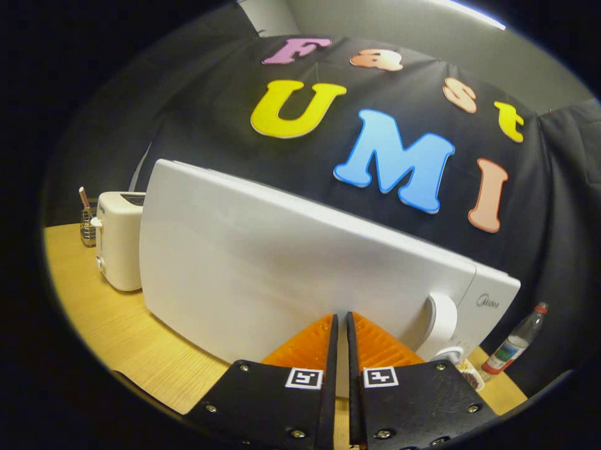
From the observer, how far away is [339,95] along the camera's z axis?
572 millimetres

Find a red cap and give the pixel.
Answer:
(541,309)

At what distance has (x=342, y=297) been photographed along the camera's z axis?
125 millimetres

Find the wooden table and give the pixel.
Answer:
(119,331)

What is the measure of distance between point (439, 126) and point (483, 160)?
0.708 feet

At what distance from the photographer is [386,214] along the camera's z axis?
0.533 meters

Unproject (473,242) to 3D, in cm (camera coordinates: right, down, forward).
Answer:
(53.2, 6.0, 47.0)

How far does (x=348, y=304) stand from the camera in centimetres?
12.5

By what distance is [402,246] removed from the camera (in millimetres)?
112

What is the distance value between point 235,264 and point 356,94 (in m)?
0.734

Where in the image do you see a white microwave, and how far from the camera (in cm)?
(288, 262), 13.0 cm

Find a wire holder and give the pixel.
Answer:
(87,225)

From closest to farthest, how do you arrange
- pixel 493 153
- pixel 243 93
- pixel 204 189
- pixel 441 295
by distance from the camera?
1. pixel 441 295
2. pixel 204 189
3. pixel 493 153
4. pixel 243 93

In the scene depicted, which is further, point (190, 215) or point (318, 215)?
point (190, 215)

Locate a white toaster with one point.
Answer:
[118, 240]

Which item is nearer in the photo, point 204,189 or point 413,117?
point 204,189

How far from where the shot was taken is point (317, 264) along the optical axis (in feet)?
0.412

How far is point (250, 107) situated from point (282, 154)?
0.953ft

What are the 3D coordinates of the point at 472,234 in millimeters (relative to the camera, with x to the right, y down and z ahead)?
(526, 27, 473)

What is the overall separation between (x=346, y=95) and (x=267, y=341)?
773mm

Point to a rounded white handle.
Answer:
[442, 325]

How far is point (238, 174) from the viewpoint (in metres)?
0.625

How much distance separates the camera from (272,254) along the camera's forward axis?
0.131m
